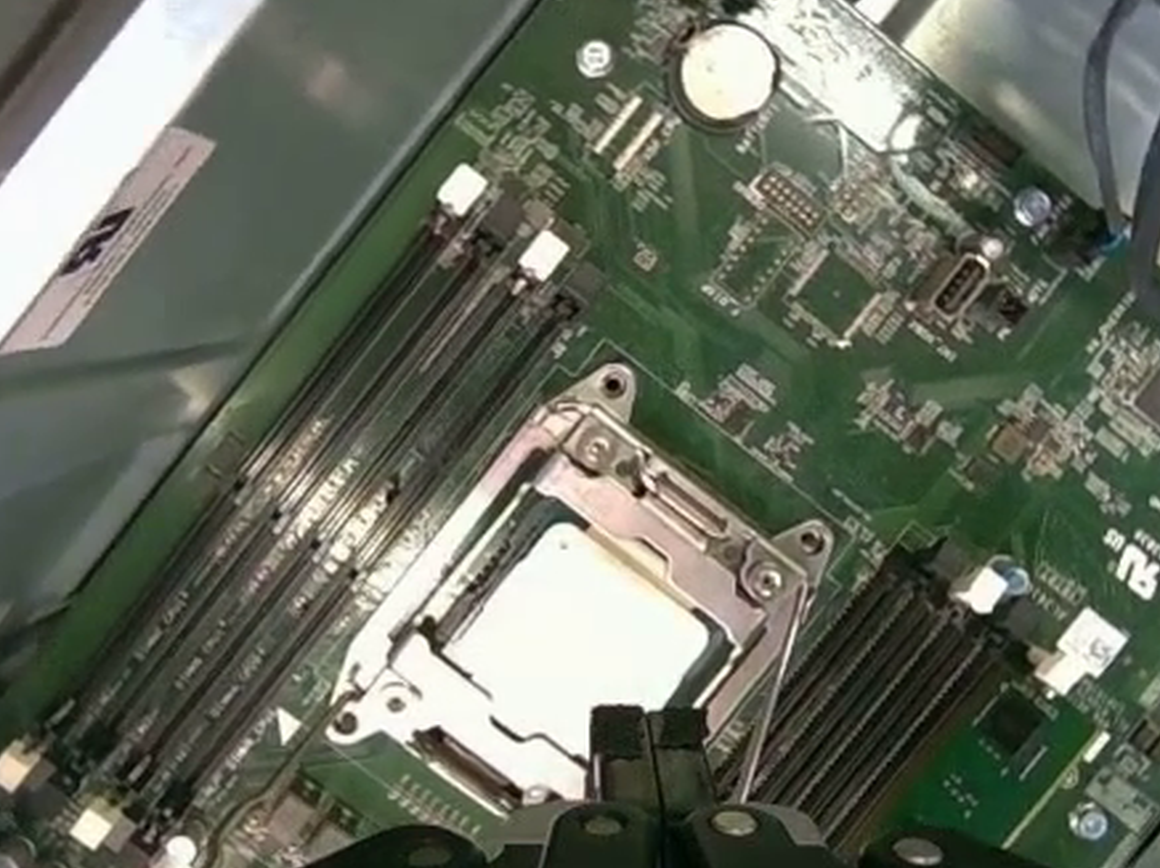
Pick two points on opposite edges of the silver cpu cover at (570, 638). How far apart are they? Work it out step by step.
True size ≈ 8.3 cm
Edge pixels: (456, 781), (697, 481)
Apparent size = √((697 − 456)² + (781 − 481)²) = 385 px
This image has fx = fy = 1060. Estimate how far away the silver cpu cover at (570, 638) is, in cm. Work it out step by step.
Depth = focal length × true size / apparent size = 1060 × 8.3 / 385 = 22.9 cm
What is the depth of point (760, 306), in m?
0.229
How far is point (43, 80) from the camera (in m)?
0.075
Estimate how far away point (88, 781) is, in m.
0.215
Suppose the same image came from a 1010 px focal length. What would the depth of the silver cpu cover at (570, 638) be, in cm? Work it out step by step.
Depth = focal length × true size / apparent size = 1010 × 8.3 / 385 = 21.8 cm
